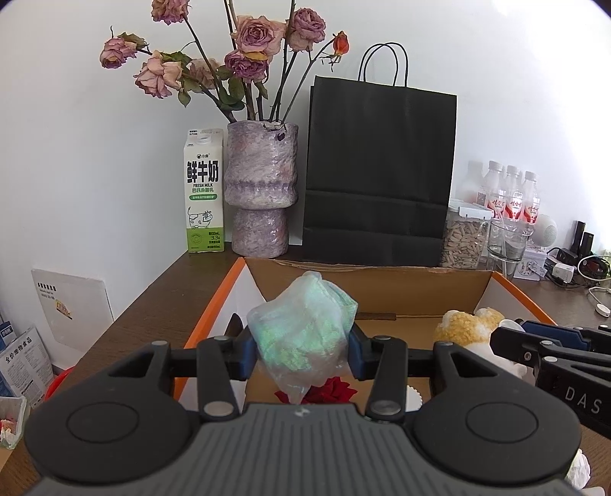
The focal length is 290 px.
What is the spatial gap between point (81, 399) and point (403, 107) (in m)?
0.518

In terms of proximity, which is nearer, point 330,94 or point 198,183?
point 330,94

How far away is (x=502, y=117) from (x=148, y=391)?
0.745m

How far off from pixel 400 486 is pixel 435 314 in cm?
35.0

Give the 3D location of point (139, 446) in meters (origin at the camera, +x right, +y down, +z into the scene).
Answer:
(-0.033, 0.039, 0.041)

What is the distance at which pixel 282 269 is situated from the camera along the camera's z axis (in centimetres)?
32.9

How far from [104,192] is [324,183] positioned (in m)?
0.561

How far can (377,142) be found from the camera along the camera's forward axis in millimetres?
439

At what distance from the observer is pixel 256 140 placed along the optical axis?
0.427 meters

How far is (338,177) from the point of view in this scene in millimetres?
459

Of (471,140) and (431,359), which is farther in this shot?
(471,140)

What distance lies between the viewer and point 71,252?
657 mm

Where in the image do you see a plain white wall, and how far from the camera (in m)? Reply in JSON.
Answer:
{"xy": [95, 152], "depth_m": 0.554}

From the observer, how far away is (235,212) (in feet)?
1.668

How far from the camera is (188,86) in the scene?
0.363m

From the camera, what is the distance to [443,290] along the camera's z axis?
0.331 meters

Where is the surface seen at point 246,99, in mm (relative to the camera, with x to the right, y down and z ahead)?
(-90, -251, 403)

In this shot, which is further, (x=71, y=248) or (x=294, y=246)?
(x=71, y=248)
